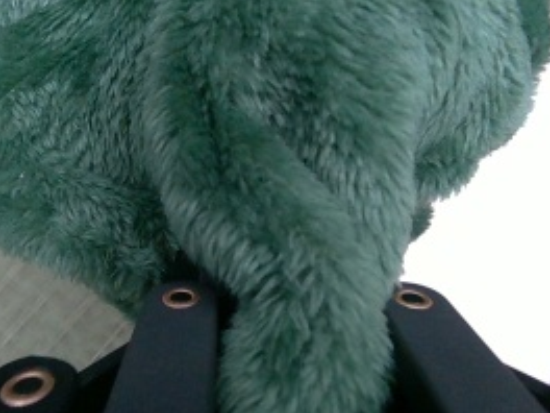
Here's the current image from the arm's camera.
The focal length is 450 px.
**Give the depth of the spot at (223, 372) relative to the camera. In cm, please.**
6.6 cm

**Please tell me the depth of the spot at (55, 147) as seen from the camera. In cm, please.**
8.8 cm

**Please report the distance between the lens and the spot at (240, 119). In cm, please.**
7.7 cm

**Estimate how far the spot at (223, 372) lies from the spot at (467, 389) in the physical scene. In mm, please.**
32 mm

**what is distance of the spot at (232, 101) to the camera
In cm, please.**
7.7 cm

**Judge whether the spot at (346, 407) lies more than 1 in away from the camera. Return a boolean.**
true

